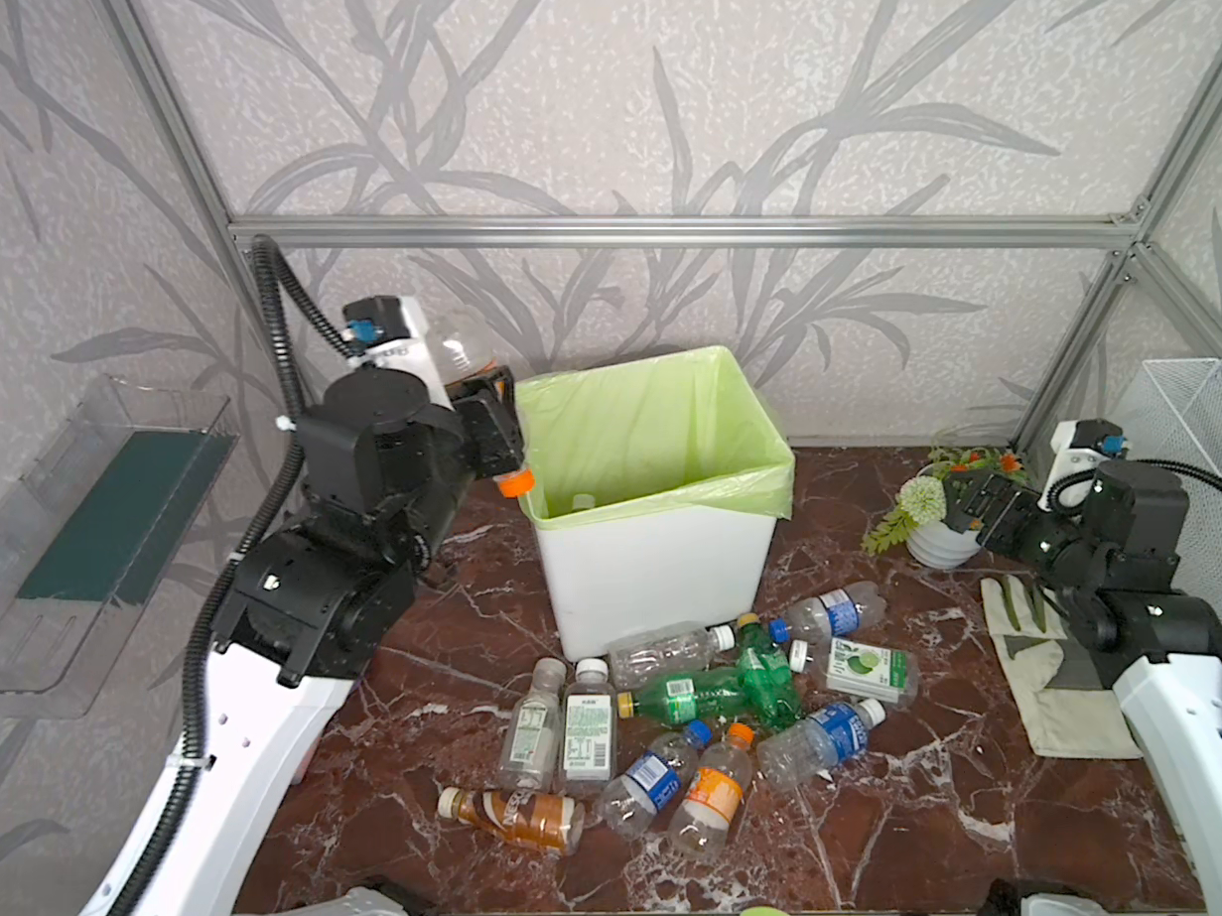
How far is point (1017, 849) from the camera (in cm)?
83.5
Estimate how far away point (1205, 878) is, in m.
0.444
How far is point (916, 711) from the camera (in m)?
0.934
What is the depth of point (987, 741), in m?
0.913
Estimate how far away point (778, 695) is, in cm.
92.1
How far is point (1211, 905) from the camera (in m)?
0.433
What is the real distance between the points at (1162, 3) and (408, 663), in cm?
117.7
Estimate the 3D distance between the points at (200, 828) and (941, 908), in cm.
74.1
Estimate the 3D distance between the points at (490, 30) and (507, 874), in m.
0.939
